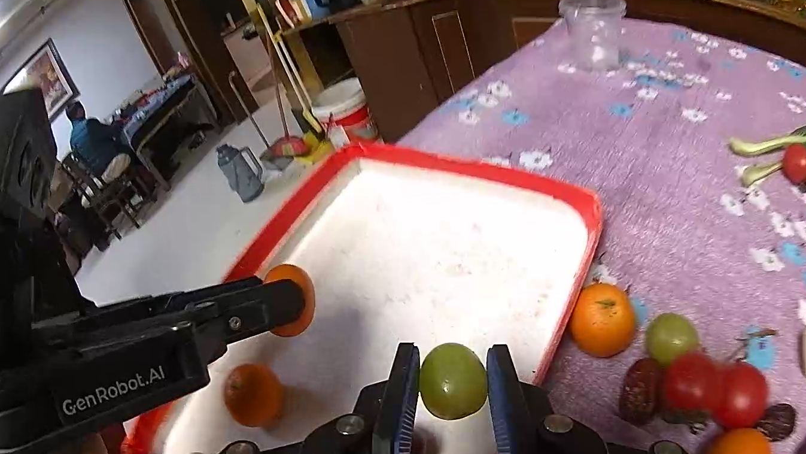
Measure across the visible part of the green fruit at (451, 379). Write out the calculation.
Physical size ~ 2.6 cm
Edge pixels: (448, 342), (456, 420)
Apparent size = sqrt((456 - 448)**2 + (420 - 342)**2) = 78 px
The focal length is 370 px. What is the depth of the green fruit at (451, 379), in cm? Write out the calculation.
Depth = focal length * physical size / apparent size = 370 * 2.6 / 78 = 12.3 cm
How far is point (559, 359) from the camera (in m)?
0.178
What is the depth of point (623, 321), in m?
0.156
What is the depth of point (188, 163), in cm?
282.8
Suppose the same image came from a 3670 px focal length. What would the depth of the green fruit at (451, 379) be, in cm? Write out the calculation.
Depth = focal length * physical size / apparent size = 3670 * 2.6 / 78 = 122.3 cm
